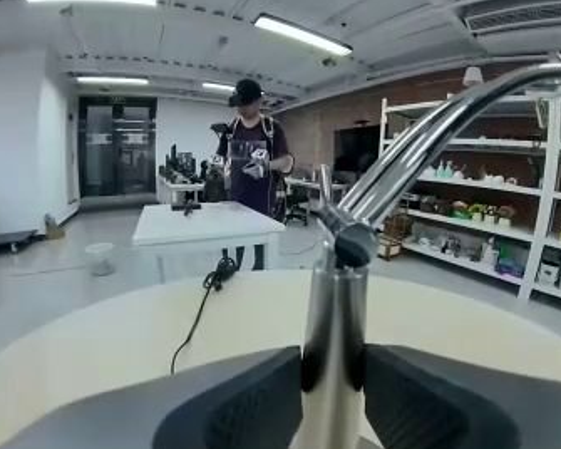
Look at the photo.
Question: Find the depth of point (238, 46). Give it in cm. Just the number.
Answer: 362.1

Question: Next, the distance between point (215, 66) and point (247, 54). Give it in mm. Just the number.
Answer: 940

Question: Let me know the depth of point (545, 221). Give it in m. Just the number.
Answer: 1.454

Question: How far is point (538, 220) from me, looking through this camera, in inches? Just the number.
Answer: 59.3

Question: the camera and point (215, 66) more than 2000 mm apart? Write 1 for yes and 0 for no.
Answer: 1

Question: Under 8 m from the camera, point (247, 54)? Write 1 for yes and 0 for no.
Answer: 1

